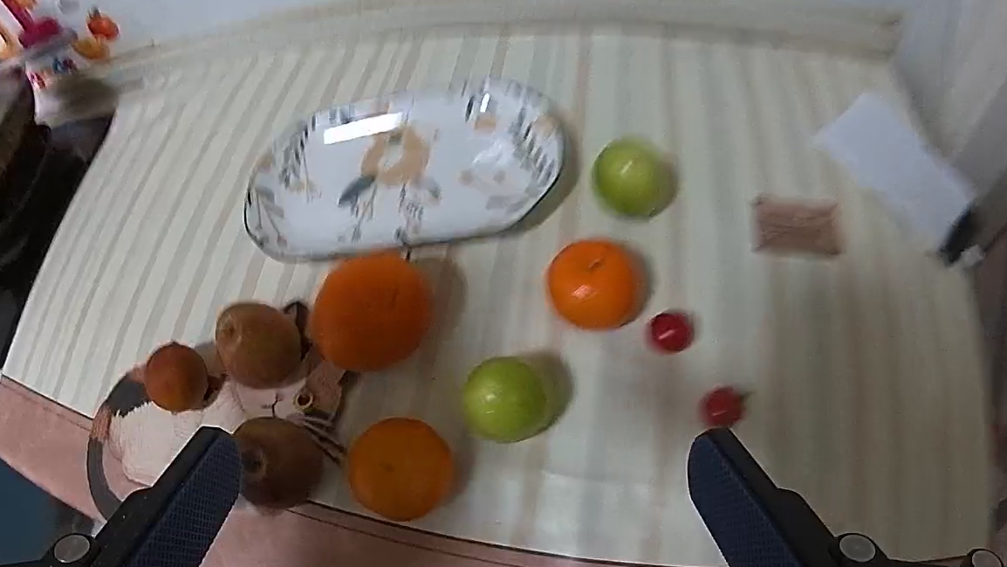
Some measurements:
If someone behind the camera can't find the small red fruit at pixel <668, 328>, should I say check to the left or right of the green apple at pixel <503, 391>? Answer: Right.
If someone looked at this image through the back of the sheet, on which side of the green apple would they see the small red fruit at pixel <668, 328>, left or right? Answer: Left.
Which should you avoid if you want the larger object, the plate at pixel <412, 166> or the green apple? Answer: The green apple.
